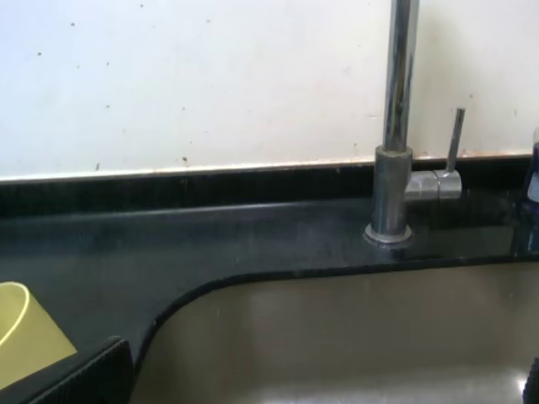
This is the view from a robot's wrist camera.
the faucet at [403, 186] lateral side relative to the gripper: right
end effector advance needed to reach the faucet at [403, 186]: 0.314 m
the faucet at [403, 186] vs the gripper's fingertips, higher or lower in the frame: higher
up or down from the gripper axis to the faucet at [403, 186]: down
